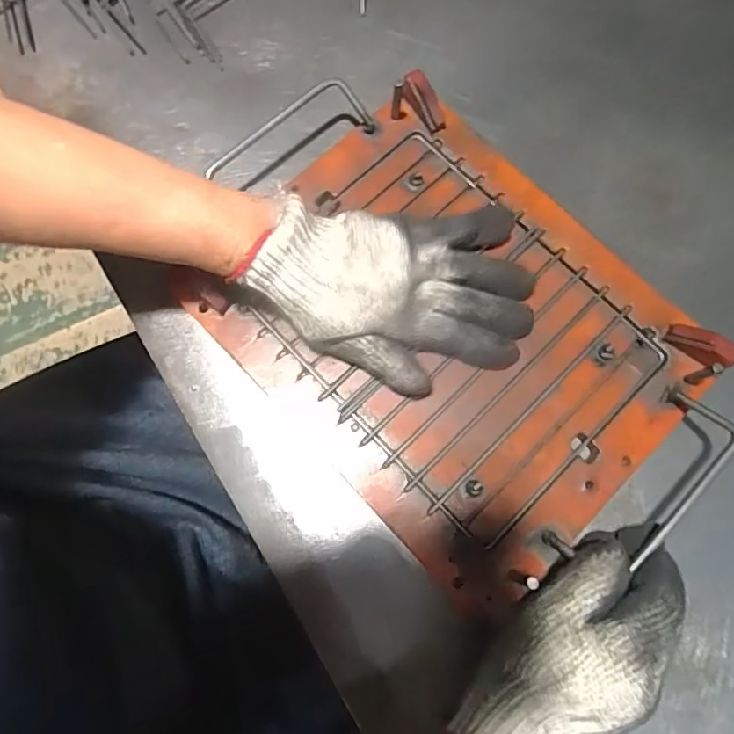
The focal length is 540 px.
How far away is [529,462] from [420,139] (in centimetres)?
24.8

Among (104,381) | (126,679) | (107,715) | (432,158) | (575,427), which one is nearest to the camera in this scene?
(107,715)

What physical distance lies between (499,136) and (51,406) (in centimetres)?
41.5

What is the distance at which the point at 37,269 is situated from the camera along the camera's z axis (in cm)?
113.5

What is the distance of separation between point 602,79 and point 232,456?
39.8 centimetres

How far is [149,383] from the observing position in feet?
1.556

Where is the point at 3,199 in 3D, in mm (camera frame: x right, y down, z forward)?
(-169, -77, 250)

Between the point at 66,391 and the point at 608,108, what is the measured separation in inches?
19.36

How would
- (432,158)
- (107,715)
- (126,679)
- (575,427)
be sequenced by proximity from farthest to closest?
(432,158) → (575,427) → (126,679) → (107,715)

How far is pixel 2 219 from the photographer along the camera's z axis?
0.258 meters

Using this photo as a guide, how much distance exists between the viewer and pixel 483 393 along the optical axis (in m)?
0.364

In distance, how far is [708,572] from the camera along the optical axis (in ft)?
1.195

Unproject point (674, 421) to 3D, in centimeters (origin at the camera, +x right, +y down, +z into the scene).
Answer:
(20.3, 3.6, 36.1)

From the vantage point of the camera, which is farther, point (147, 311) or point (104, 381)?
point (104, 381)

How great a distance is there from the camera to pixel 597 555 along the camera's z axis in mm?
300

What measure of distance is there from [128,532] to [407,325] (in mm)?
267

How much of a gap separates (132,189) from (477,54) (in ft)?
1.025

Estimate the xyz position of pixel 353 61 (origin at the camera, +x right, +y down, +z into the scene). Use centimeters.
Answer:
(-1.1, -25.0, 44.1)

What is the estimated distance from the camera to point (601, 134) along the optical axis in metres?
0.423

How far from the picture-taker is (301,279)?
1.064 ft

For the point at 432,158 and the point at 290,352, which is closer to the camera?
the point at 290,352

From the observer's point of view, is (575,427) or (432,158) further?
(432,158)

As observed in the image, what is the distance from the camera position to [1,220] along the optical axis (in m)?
0.258
